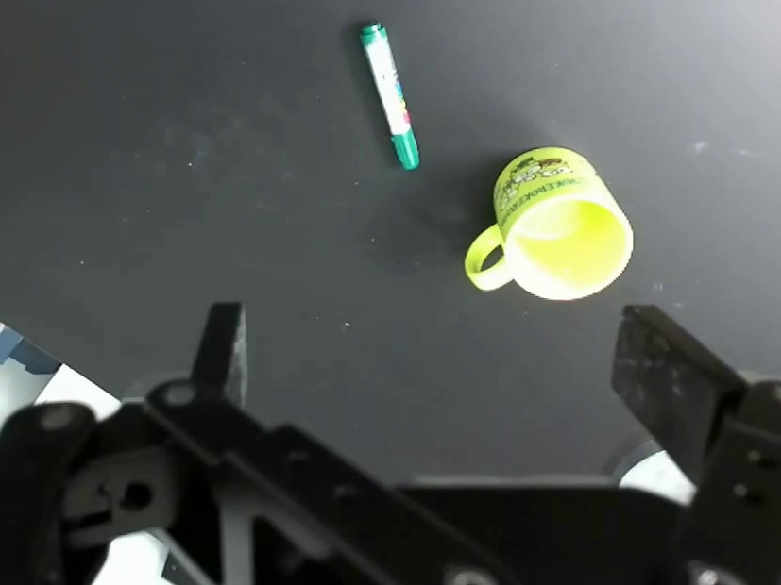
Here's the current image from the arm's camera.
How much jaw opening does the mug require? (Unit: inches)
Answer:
4.1 inches.
